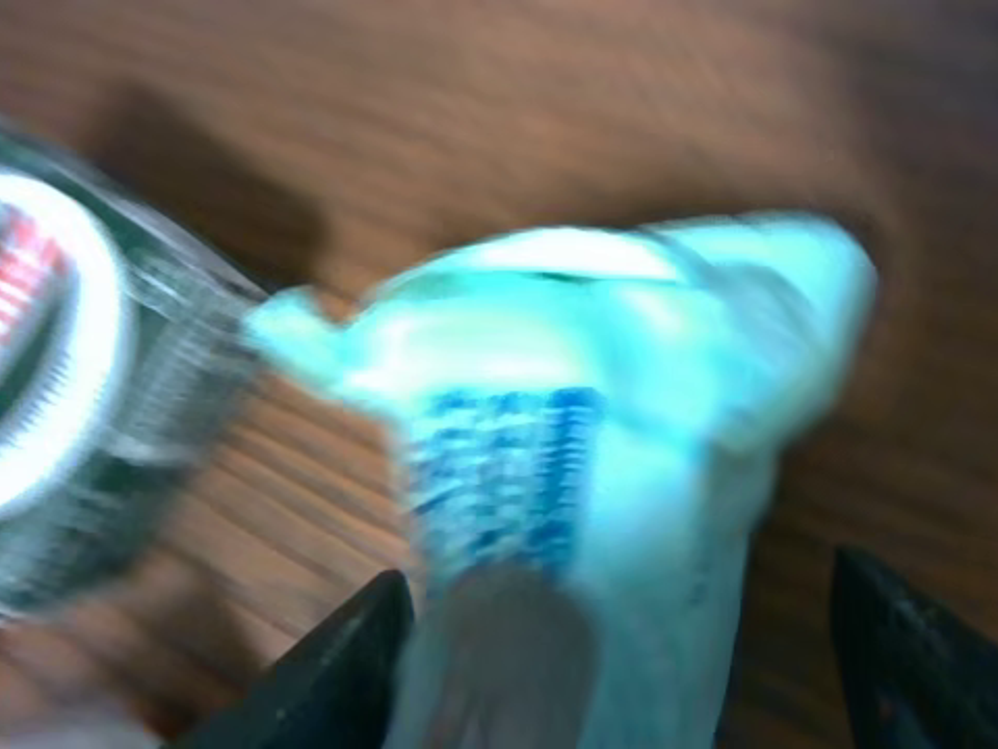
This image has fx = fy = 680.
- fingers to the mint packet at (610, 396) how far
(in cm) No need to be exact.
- around 4 cm
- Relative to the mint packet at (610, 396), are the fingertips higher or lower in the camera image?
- lower
